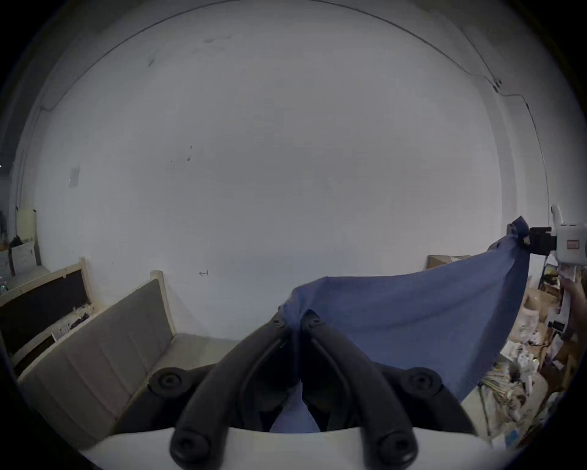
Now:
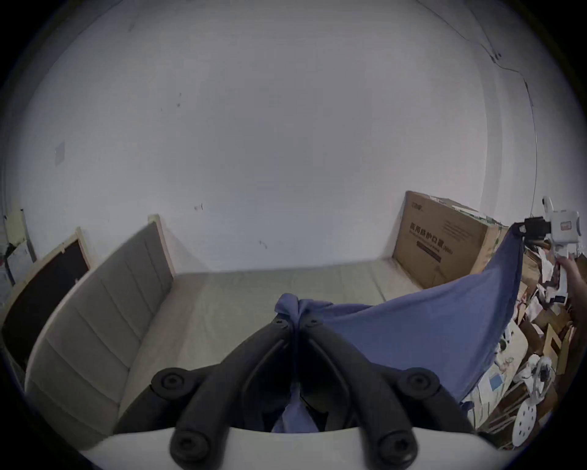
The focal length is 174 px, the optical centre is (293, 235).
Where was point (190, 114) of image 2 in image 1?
[199, 170]
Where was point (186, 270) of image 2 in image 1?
[187, 331]
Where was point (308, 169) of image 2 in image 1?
[323, 240]
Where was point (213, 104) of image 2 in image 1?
[223, 161]
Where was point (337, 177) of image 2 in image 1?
[354, 248]
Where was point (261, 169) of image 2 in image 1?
[272, 238]
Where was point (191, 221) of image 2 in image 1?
[194, 284]
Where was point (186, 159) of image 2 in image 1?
[192, 218]
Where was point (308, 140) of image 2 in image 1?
[324, 208]
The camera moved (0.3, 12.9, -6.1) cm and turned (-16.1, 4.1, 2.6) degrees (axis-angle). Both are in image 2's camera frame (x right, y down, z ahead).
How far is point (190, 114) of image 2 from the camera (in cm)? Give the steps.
In image 1: (199, 170)
Lens distortion: too large to triangulate
Estimated depth ≈ 61.3 cm
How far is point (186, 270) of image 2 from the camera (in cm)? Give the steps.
In image 1: (187, 331)
Lens distortion: too large to triangulate
Estimated depth ≈ 93.9 cm
